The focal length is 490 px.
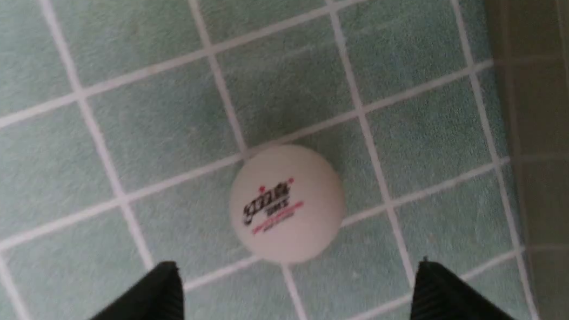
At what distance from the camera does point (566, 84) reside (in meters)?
0.143

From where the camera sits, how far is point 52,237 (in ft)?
0.578

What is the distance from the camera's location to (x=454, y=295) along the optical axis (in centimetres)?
9.5

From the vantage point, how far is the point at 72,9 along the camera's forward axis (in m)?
0.170

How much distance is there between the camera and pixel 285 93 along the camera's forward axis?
0.603 feet

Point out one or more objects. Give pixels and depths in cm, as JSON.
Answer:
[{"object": "printed logo", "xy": [287, 203], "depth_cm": 14.9}]

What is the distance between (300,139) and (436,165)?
57 millimetres

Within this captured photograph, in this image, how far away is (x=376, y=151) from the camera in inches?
7.57

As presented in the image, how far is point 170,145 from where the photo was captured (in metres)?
0.179

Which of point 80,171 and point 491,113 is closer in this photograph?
point 80,171

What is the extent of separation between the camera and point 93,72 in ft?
0.567

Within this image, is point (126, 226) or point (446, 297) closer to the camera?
point (446, 297)

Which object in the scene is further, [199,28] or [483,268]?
[483,268]

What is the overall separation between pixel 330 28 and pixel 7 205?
13.3 centimetres

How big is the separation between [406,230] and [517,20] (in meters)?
0.087

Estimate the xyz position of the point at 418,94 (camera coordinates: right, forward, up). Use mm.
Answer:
(53, 192, 26)

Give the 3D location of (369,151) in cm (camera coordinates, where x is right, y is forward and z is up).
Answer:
(3.4, 19.2, 0.3)
